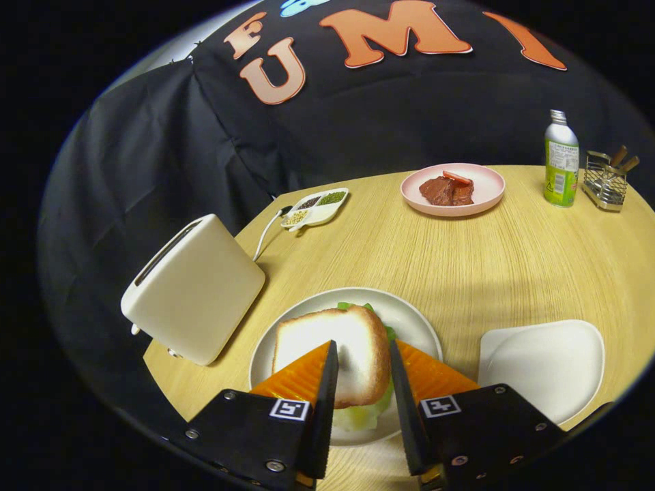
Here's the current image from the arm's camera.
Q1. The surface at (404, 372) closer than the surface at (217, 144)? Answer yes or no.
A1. yes

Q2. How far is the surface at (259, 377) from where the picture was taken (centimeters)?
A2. 19.2 cm

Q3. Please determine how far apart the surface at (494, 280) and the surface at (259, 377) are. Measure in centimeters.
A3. 28.5 cm

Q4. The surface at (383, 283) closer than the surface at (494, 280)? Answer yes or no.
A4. no

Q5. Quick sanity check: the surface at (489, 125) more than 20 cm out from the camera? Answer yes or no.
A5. yes

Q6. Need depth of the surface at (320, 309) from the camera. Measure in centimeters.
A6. 25.1 cm

